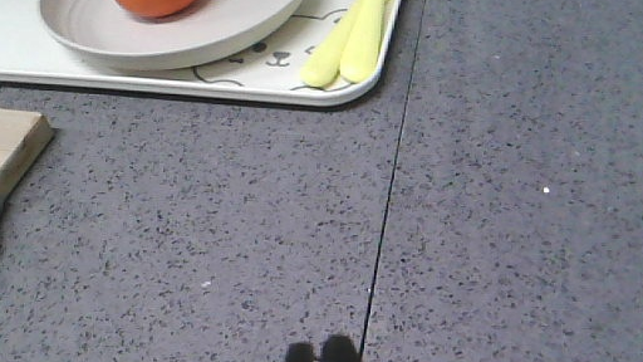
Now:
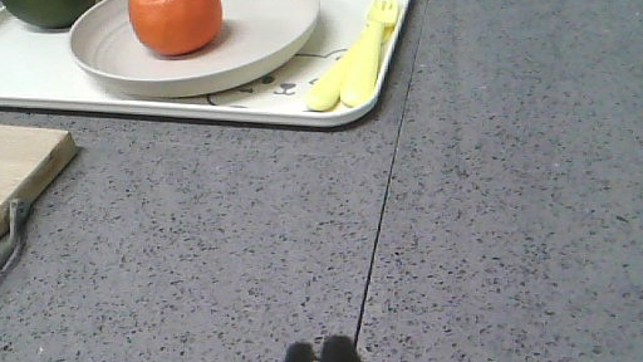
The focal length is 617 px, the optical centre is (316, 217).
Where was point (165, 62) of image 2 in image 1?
[145, 26]
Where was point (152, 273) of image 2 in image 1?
[138, 282]
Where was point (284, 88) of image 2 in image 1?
[277, 58]
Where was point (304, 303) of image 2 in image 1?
[303, 319]
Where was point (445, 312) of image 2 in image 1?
[455, 330]
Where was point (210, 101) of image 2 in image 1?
[196, 74]
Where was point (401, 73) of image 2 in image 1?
[406, 38]
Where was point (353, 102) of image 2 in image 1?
[354, 76]
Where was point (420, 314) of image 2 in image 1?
[428, 333]
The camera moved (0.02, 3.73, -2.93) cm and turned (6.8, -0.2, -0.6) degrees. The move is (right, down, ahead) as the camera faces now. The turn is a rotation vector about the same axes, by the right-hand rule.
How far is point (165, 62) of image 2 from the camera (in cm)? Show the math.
Match in image 1: (145, 26)
Lens distortion: small
Without the rotation = (145, 26) rotated by (-6.8, 0.2, 0.6) degrees = (154, 102)
Disparity in y = 102 - 62 = 40 px
Pixels from centre = 102 - 217 = -115 px
Depth = (focal length * move down - pixels from centre * move ahead) / disparity = (617 * 3.73 - (-115) * (-2.93)) / 40 = (2301.41 - 336.95) / 40 = 1964.46 / 40 = 49.1 cm
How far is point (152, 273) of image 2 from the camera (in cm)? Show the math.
Match in image 1: (138, 282)
Lens distortion: small
Without the rotation = (138, 282) rotated by (-6.8, 0.2, 0.6) degrees = (136, 355)
Disparity in y = 355 - 273 = 82 px
Pixels from centre = 355 - 217 = 138 px
Depth = (focal length * move down - pixels from centre * move ahead) / disparity = (617 * 3.73 - 138 * (-2.93)) / 82 = (2301.41 - (-404.34)) / 82 = 2705.75 / 82 = 33.0 cm
